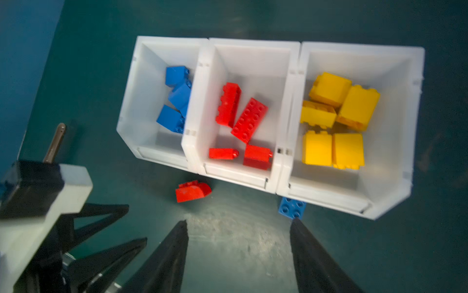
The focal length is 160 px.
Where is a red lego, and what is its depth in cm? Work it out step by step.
Location: (256, 110)
Edges: (238, 138), (260, 102)
Size in the image = √((260 - 238)² + (138 - 102)²) = 42 px
Real size ≈ 6.3 cm
Depth = focal length × real size / size in the image = 160 × 6.3 / 42 = 24.0 cm
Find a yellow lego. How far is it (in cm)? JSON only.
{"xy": [330, 88], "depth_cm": 22.7}
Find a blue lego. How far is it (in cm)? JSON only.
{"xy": [291, 206], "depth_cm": 23.6}
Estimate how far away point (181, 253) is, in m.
0.087
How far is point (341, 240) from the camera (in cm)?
23.5
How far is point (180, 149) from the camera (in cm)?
29.8
